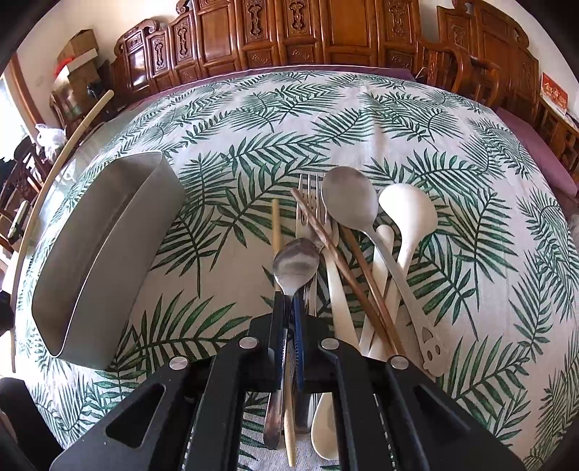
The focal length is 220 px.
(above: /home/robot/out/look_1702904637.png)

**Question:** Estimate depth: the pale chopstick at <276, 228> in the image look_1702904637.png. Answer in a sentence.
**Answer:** The pale chopstick at <276, 228> in the image look_1702904637.png has a depth from the camera of 0.175 meters.

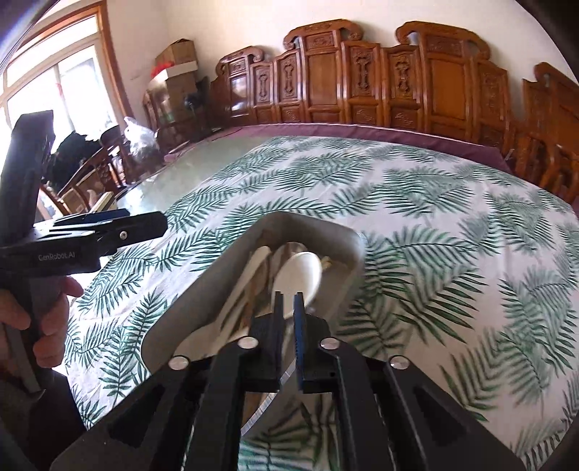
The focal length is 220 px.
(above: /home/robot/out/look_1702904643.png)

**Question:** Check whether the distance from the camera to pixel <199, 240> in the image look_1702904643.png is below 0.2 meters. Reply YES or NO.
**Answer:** NO.

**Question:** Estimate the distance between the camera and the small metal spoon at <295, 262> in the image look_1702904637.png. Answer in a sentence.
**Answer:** In camera coordinates, the small metal spoon at <295, 262> in the image look_1702904637.png has a depth of 0.144 meters.

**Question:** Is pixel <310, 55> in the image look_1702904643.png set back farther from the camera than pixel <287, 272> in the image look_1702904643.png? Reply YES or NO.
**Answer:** YES.

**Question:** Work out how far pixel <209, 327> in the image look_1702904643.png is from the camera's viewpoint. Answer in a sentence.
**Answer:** Pixel <209, 327> in the image look_1702904643.png is at a depth of 0.206 meters.

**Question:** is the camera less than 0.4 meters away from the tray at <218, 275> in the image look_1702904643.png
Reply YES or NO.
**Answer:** YES.

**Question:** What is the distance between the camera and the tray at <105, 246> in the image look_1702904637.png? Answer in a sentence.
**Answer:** Measured from the camera, the tray at <105, 246> in the image look_1702904637.png is 0.121 meters away.

